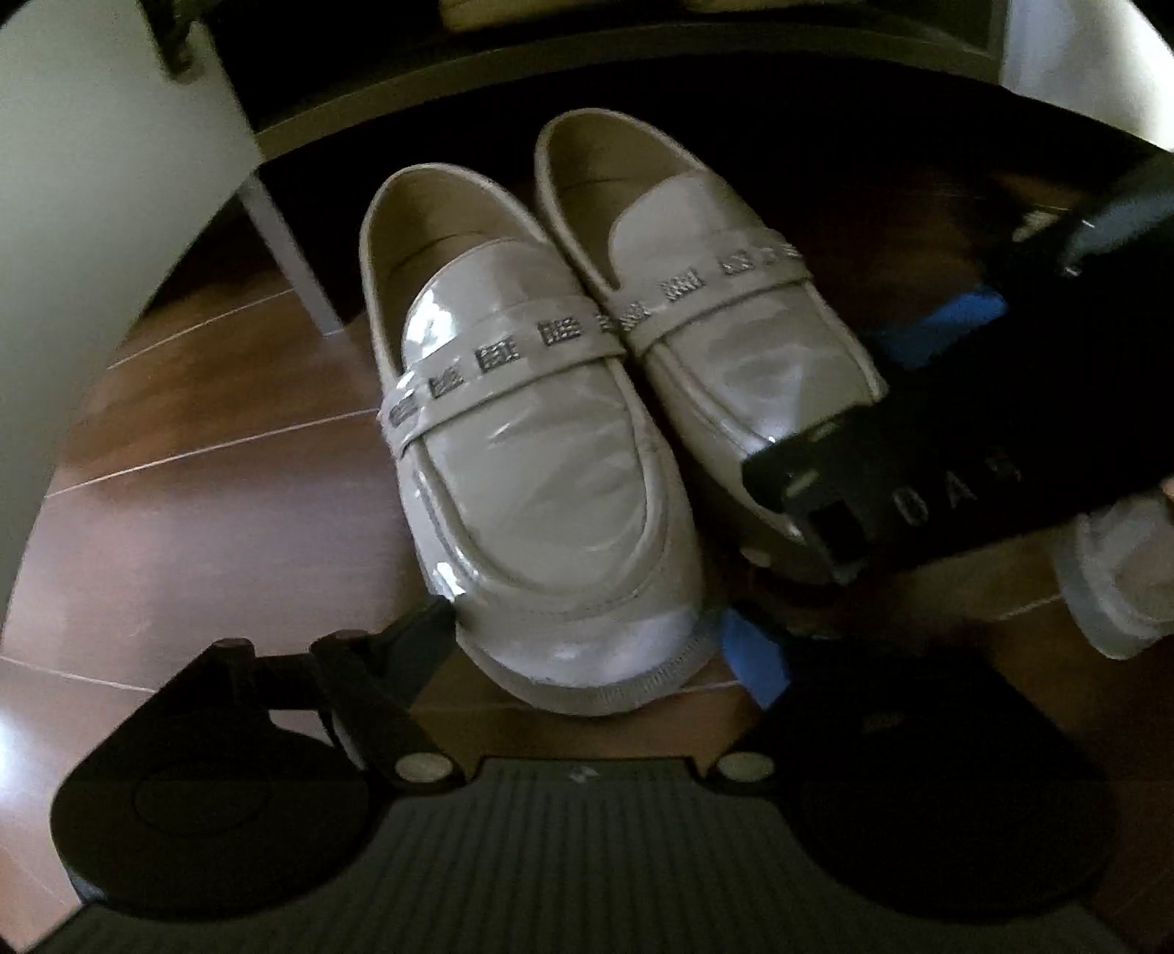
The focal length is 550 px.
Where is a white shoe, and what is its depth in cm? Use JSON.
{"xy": [544, 494], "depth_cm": 14.1}
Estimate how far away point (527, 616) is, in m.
0.14
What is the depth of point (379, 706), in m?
0.07
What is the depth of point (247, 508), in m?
0.25
